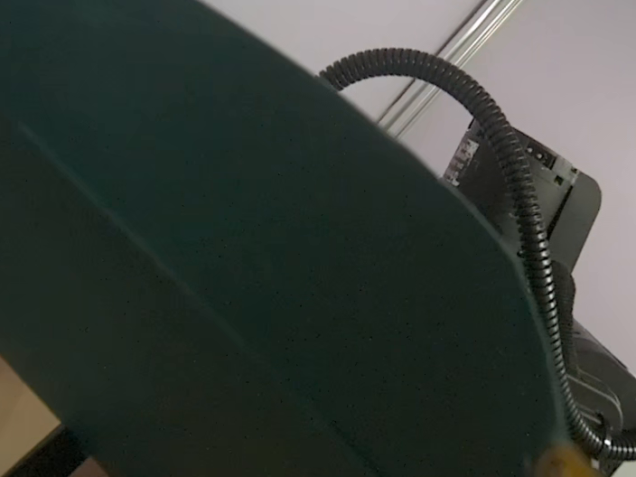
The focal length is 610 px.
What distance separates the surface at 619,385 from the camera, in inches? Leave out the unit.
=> 10.0
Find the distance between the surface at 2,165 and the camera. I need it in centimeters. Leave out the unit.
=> 12.9
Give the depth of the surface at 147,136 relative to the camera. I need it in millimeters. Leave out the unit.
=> 108
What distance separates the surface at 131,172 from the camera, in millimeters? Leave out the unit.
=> 110
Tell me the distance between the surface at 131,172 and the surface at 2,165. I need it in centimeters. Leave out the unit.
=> 3.2
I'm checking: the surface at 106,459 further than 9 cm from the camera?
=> Yes
